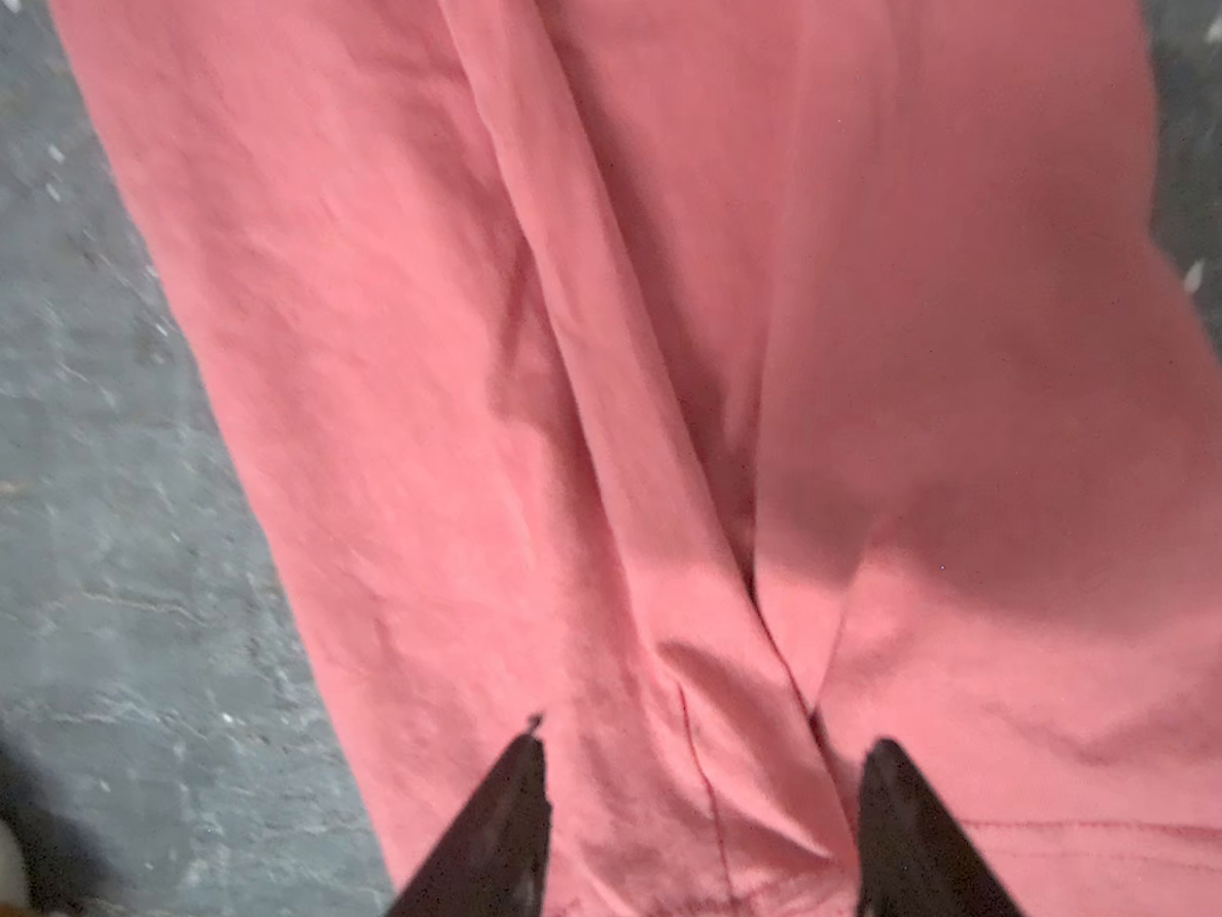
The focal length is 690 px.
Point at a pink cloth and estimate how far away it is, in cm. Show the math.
Position in the image: (621, 92)
Endpoints: (233, 452), (1148, 242)
Size in pixels = √((1148 − 233)² + (452 − 242)²) = 939 px
Actual size ≈ 21.8 cm
Depth = focal length × actual size ÷ size in pixels = 690 × 21.8 ÷ 939 = 16.0 cm
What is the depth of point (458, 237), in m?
0.15
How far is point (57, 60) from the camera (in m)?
0.18
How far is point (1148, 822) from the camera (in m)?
0.15
